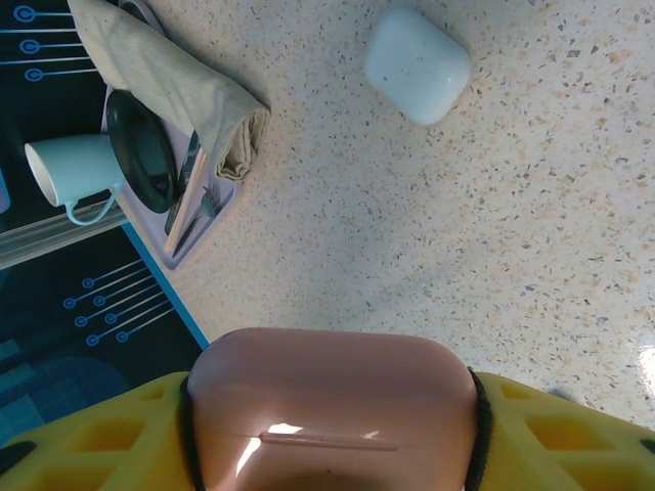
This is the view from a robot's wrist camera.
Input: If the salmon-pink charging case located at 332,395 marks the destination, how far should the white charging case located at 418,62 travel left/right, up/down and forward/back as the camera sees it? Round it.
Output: Left by 4 cm, down by 12 cm, back by 13 cm.
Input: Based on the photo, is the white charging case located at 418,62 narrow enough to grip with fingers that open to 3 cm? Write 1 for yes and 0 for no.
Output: 0
